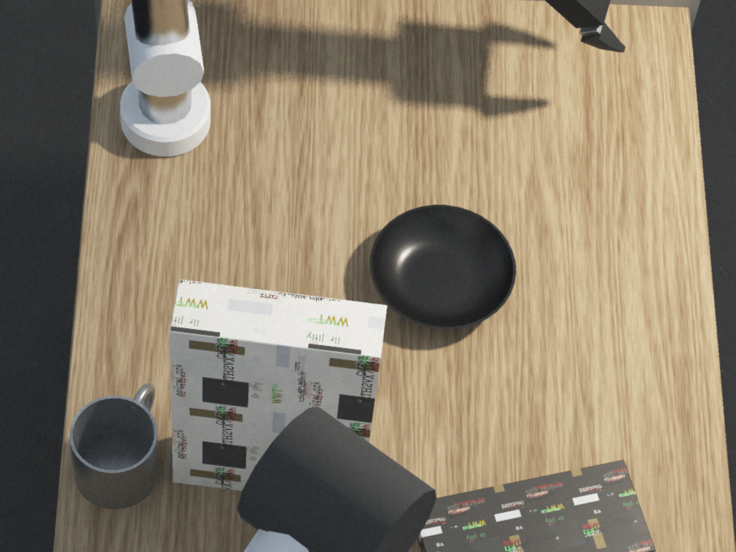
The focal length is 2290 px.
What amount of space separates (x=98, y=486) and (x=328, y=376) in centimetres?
29.6

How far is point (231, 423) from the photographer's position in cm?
214.4

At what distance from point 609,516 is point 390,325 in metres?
0.31

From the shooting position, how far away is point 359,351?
6.603 ft

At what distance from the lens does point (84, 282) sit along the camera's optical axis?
7.799ft

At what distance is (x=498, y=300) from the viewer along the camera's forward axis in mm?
2370

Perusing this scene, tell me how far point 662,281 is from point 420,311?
0.26 metres

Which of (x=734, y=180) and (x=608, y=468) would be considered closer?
(x=608, y=468)

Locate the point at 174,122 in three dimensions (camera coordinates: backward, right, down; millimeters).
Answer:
(-2446, -207, -164)

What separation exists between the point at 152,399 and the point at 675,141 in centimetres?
66.3

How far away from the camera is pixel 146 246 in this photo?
2405mm

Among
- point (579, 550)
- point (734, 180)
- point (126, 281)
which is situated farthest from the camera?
point (734, 180)

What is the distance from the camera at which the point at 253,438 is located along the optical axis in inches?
85.26

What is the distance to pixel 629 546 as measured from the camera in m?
2.23

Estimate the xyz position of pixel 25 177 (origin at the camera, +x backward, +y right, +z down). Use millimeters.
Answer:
(-3284, -491, -141)

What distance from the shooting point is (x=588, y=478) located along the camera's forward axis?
227.0 centimetres

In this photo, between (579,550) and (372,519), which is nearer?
(372,519)
